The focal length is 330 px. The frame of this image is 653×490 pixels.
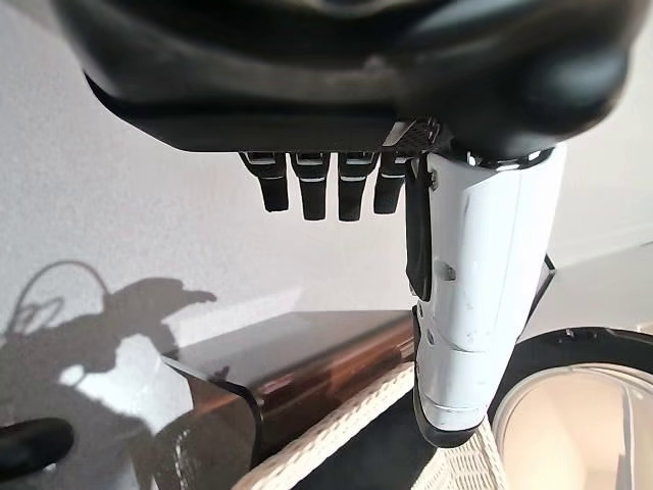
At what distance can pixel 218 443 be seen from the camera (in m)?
0.590

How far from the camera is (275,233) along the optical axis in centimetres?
82.6

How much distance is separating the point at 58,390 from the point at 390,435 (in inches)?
19.69

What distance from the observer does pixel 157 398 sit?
55.5 centimetres

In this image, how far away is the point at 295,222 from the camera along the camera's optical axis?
2.876 ft

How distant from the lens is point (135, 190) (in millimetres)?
651

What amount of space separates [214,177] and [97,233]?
272 mm

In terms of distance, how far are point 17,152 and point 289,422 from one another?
0.642 m

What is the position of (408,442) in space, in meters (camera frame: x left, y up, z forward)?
(-0.064, -0.176, 0.287)

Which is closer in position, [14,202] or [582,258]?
[14,202]

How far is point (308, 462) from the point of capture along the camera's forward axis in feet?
0.705

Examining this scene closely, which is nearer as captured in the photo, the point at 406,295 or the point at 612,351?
the point at 612,351

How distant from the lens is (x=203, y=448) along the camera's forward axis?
1.879ft

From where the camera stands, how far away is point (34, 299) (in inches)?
19.63

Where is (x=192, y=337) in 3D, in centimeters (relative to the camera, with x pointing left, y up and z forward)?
(27.0, -18.2, 62.2)

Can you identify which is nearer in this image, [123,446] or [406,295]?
[123,446]

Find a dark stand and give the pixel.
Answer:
(265, 377)

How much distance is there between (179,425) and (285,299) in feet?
1.033
